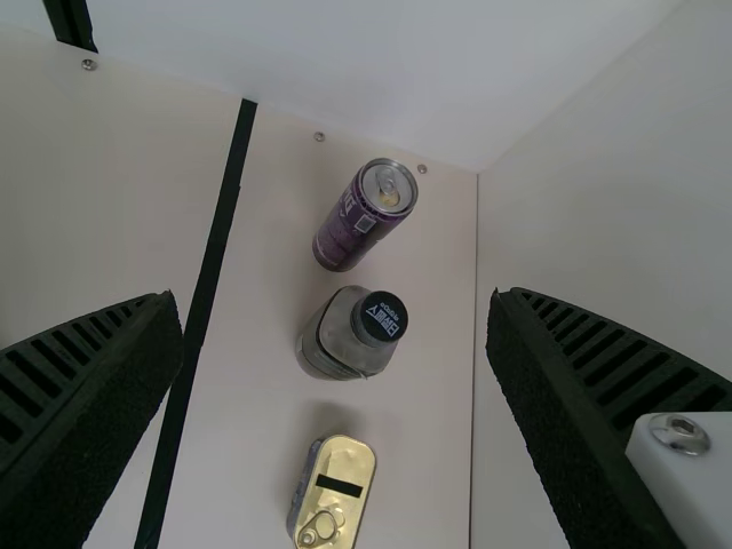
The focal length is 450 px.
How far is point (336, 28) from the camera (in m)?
0.429
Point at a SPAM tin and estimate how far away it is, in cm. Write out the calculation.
Position in the image: (331, 492)
Edge pixels: (298, 486), (363, 503)
Span in the image = √((363 - 298)² + (503 - 486)²) = 67 px
Physical span ≈ 6.0 cm
Distance = focal length × physical span / span in the image = 450 × 6.0 / 67 = 40.3 cm
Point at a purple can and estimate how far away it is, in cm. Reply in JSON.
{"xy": [363, 213], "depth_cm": 37.7}
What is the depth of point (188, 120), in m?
0.494
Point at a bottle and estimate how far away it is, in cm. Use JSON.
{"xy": [349, 333], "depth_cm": 33.8}
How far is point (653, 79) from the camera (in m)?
0.375
